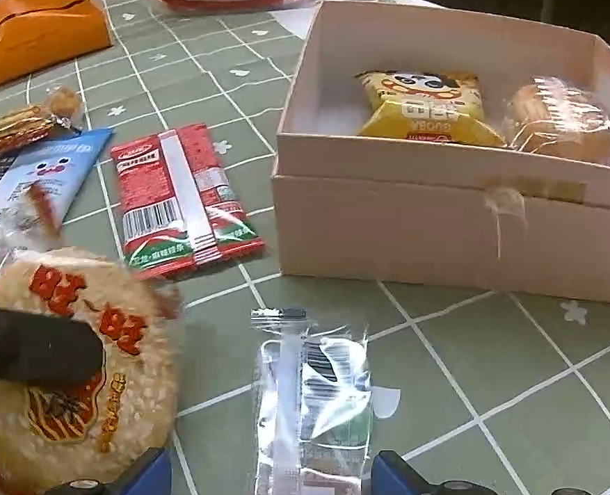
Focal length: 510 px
Q1. Estimate the camera's range to point 414,405. I need it in centimetres.
A1. 17.6

Q2. Quick one: depth of point 307,215 (centimetres)?
A2. 20.2

Q3. Is point 51,332 more distant from the camera than 5.4 cm? Write 1 for yes and 0 for no.
A3. 1

Q4. How much distance separates the camera from point 488,448 (centimetres)?
A4. 16.2

Q5. Depth to point 387,403, please. I need it in centimetres.
A5. 17.7

Q6. Say whether point 461,301 is located less than 10 cm from the camera that shot this. Write 1 for yes and 0 for no.
A6. 0

Q7. Is the gap between the camera and point 446,404 smaller than 8.9 cm? Write 1 for yes and 0 for no.
A7. 0

Q8. how far between point 488,448 and point 446,404
I need it in centimetres.
A8. 2.3

